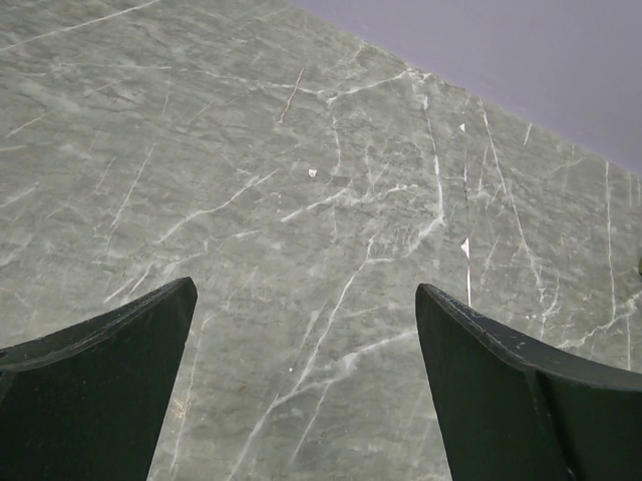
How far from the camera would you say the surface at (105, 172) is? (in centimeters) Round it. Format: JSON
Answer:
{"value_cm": 31}
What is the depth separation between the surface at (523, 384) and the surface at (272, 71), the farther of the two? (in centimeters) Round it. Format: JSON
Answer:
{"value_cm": 37}
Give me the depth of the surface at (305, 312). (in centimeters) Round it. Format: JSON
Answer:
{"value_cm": 31}
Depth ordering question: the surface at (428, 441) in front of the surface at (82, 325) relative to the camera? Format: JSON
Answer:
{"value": false}
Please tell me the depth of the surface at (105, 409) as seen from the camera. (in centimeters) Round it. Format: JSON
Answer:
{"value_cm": 9}
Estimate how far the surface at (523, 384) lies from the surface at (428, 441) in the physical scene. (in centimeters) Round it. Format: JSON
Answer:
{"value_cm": 26}
